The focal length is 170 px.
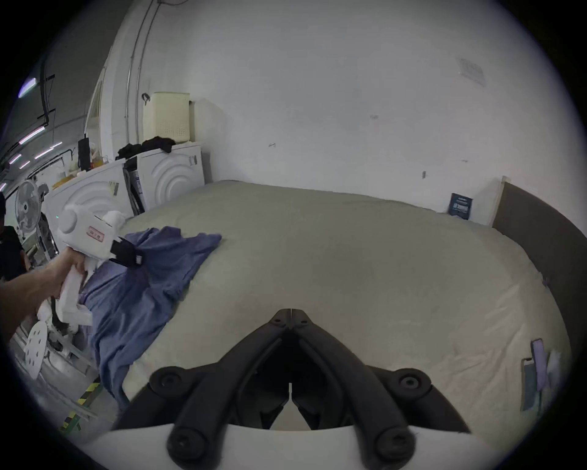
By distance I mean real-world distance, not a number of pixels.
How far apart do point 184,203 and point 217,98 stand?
0.951m

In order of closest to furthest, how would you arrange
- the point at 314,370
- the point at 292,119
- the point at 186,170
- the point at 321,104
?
the point at 314,370 < the point at 321,104 < the point at 292,119 < the point at 186,170

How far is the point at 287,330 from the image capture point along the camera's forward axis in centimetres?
8.3

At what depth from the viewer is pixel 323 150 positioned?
3.171 ft

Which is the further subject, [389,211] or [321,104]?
[321,104]

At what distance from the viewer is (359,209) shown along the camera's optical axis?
0.716m

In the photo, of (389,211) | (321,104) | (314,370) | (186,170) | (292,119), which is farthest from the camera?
(186,170)

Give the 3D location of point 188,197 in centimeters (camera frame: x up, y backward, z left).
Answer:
(22.4, -90.3, 62.8)

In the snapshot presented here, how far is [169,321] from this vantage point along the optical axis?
242mm

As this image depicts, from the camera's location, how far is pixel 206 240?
1.489 feet

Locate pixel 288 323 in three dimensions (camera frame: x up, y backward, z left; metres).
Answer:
(-0.049, -0.089, 0.003)

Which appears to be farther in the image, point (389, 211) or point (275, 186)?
point (275, 186)

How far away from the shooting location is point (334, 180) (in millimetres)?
1027

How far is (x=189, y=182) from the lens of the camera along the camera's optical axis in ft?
3.734

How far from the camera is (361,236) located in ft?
1.674

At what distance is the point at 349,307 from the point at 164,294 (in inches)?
14.49

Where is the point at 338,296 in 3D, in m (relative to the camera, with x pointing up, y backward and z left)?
(-0.117, -0.311, -0.086)

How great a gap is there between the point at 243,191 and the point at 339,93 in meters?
0.815

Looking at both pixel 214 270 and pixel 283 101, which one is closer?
pixel 214 270

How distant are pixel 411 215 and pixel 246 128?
3.882ft

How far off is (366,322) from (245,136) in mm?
1305

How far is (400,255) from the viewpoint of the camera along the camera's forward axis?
0.420 metres

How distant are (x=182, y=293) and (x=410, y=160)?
116.2cm
